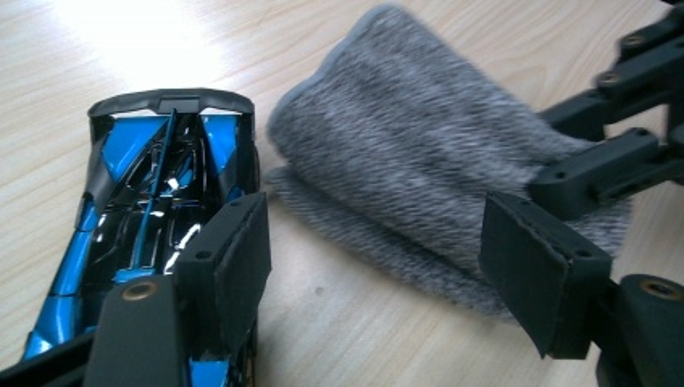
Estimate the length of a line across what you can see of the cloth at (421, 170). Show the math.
Real span ≈ 8.8 cm
Edges: (361, 256), (487, 78)
Span in pixels = √((487 - 361)² + (256 - 78)²) = 218 px
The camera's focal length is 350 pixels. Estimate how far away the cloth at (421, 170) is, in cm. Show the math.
Distance from the camera = focal length × real span / span in pixels = 350 × 8.8 / 218 = 14.1 cm
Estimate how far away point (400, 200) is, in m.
0.135
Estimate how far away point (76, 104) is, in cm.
19.3
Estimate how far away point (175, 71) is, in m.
0.214
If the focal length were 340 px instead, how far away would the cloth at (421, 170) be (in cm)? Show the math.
Distance from the camera = focal length × real span / span in pixels = 340 × 8.8 / 218 = 13.7 cm
